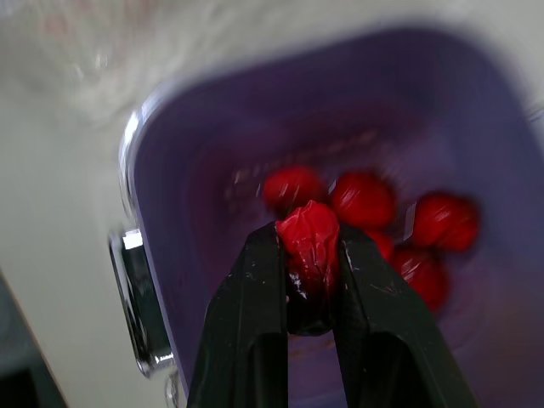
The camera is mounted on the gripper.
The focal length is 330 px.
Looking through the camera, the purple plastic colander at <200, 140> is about 13.0 cm away.
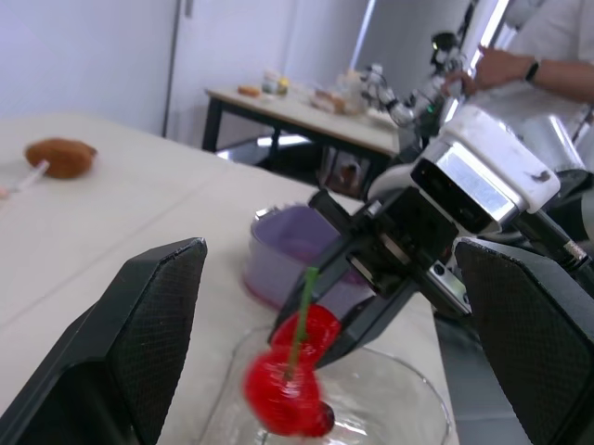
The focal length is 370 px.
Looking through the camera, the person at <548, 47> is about 96.2 cm away.
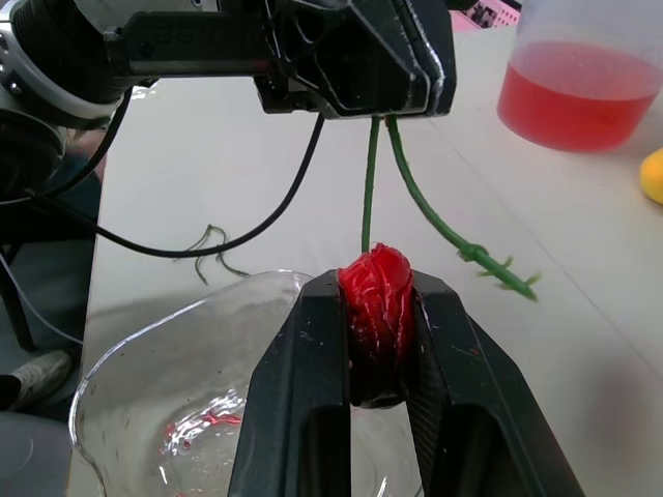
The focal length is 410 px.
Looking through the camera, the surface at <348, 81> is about 7.9 cm away.
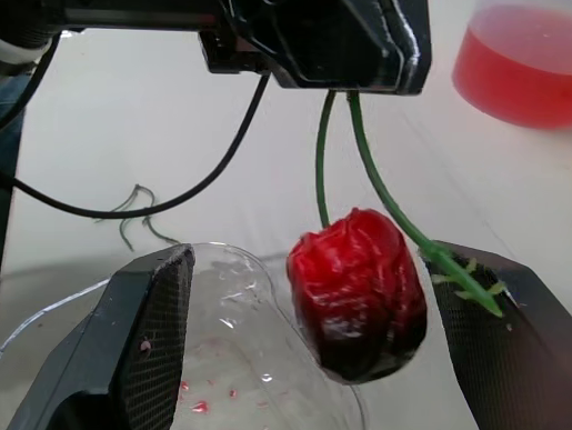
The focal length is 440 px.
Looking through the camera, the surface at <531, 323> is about 6.4 cm away.
